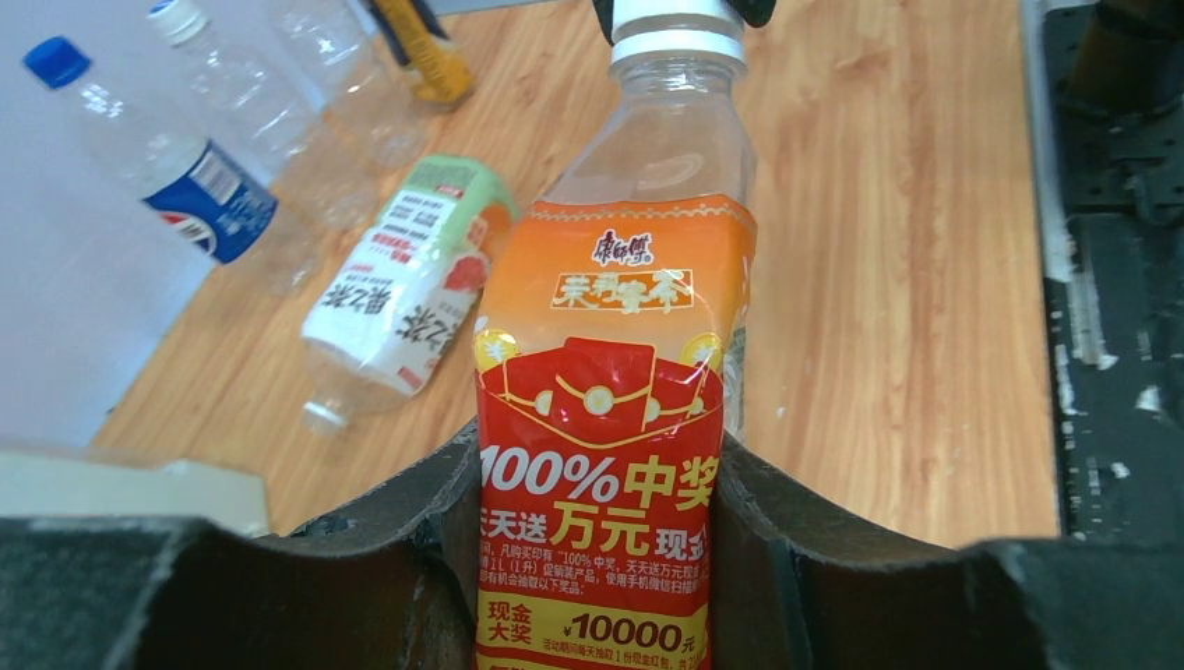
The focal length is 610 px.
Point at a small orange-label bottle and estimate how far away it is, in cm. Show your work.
Location: (615, 321)
Opposite edges: (478, 322), (728, 348)
Apparent span = √((728 - 478)² + (348 - 322)²) = 251 px
Actual span ≈ 4.3 cm
Depth = focal length · actual span / apparent span = 610 · 4.3 / 251 = 10.5 cm
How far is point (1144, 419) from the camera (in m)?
0.303
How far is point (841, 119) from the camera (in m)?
0.469
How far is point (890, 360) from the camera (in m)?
0.357
